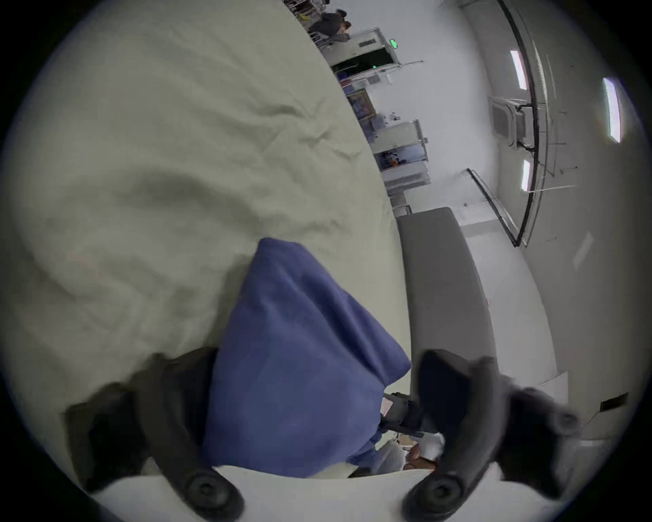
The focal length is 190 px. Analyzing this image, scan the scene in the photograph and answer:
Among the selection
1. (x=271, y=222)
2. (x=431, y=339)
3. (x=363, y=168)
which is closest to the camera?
(x=271, y=222)

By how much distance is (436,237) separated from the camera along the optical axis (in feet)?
4.206

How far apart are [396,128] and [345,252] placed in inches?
295.59

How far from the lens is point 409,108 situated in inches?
189.74

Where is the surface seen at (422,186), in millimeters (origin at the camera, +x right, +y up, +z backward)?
(4132, 3202, -7173)

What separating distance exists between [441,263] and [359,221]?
103.5 cm

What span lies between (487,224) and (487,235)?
55.9 cm

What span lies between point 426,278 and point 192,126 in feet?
4.291

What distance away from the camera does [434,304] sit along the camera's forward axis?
1.023m

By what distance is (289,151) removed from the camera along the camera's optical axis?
0.629 feet

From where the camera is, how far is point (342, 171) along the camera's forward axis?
0.361 meters

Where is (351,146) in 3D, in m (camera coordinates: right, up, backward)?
(0.078, 0.347, -0.510)

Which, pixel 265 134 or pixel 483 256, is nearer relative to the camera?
pixel 265 134

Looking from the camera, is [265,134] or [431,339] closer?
[265,134]

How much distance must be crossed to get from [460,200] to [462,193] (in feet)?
1.273

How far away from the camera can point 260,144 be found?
0.148 metres

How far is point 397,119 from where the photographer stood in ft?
17.137

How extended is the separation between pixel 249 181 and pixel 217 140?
4.1 centimetres

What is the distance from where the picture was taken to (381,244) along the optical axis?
1.944 ft

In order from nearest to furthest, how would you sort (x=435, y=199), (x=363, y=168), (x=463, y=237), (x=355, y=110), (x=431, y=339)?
(x=363, y=168) < (x=431, y=339) < (x=463, y=237) < (x=355, y=110) < (x=435, y=199)

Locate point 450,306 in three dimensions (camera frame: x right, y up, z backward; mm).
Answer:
(729, -260, -965)

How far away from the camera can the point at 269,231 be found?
0.149m

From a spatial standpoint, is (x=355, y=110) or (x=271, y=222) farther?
(x=355, y=110)
